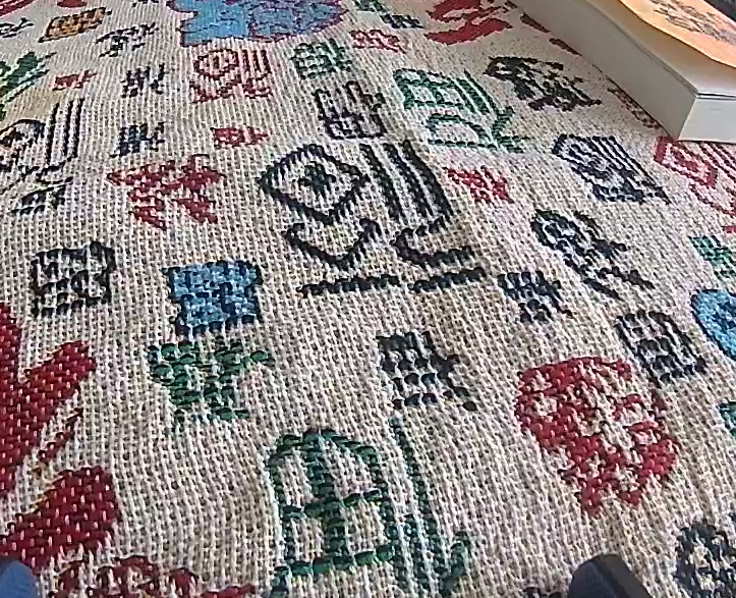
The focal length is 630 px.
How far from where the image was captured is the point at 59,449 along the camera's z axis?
11.9cm

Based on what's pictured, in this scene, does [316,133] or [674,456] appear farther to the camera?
[316,133]

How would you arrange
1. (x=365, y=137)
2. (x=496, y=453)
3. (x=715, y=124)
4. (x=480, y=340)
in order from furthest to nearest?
(x=715, y=124)
(x=365, y=137)
(x=480, y=340)
(x=496, y=453)

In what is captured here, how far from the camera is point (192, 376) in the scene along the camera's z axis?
0.444 ft

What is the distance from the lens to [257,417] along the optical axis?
129 millimetres

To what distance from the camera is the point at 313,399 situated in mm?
133

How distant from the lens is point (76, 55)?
249 mm

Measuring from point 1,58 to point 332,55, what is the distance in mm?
162

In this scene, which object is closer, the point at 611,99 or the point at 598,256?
the point at 598,256

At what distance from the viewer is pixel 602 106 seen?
0.794 feet

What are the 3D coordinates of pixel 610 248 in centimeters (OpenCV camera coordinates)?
(7.3, -1.7, 17.8)

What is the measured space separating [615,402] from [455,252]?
0.189 feet

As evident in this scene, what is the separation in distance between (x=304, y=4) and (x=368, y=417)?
23.9 cm

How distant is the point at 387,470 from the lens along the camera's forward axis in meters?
0.122

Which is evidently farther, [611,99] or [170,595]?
[611,99]

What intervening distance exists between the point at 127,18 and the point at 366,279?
0.217m

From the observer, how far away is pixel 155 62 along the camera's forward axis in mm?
237

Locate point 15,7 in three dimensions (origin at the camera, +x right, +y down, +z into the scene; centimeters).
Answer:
(-20.3, -18.4, 30.5)

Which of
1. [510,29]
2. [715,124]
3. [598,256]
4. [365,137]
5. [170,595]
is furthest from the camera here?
[510,29]

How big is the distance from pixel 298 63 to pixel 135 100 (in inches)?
2.59

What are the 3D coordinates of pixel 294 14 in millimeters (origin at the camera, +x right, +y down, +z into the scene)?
(-32, -139, 283)

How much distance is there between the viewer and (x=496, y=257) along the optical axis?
0.166 meters

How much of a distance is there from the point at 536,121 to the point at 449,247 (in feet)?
0.288
